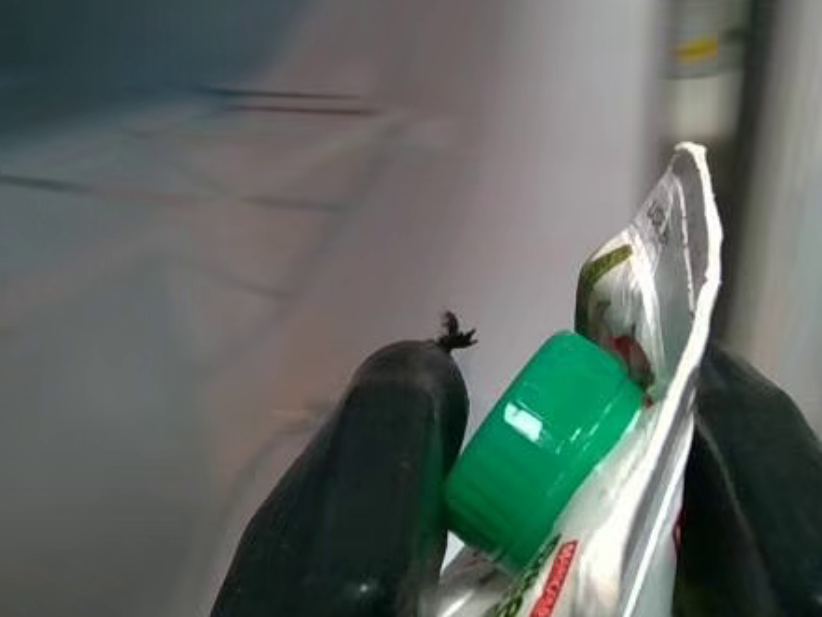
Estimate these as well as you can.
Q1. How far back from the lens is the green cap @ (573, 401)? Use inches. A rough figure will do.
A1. The green cap @ (573, 401) sits about 3 inches away.

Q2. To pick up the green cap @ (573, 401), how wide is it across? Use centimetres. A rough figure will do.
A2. Just about 1 centimetre.

